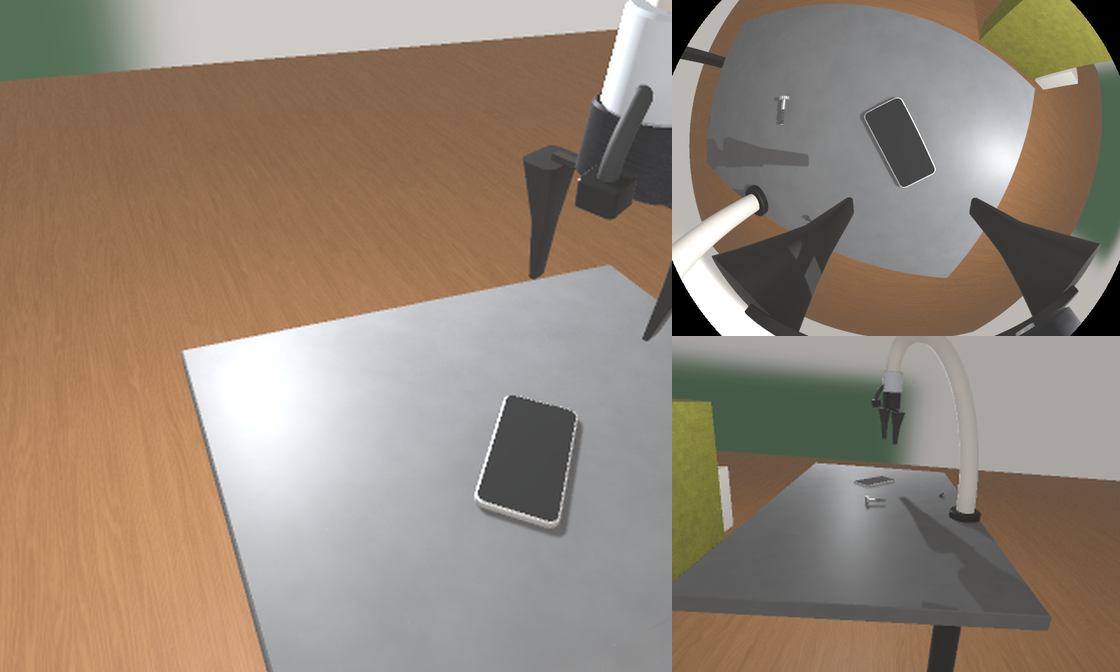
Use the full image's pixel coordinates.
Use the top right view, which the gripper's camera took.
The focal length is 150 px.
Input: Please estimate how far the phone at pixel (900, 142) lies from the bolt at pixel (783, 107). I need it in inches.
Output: roughly 10.1 in
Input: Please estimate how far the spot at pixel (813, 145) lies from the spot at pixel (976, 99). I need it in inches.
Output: roughly 13.4 in
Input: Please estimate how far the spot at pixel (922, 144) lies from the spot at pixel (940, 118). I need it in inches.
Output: roughly 2.4 in
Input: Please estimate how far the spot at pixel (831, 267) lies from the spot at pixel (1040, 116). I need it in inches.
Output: roughly 110.7 in
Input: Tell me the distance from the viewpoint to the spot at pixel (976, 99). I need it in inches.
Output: roughly 9.9 in
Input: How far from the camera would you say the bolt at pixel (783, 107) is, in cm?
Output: roughly 23.5 cm
